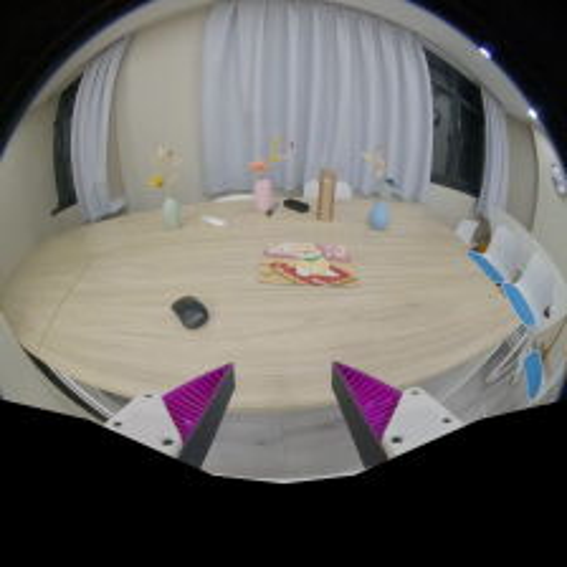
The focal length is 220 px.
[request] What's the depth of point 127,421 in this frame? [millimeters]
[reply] 61mm
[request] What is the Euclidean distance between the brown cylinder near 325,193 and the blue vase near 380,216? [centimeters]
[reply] 23.4cm
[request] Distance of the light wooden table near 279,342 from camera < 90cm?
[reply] yes
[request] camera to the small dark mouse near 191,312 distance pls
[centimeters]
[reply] 42.2cm
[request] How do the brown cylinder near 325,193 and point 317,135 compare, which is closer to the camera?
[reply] the brown cylinder near 325,193
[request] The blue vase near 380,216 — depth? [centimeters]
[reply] 77.7cm
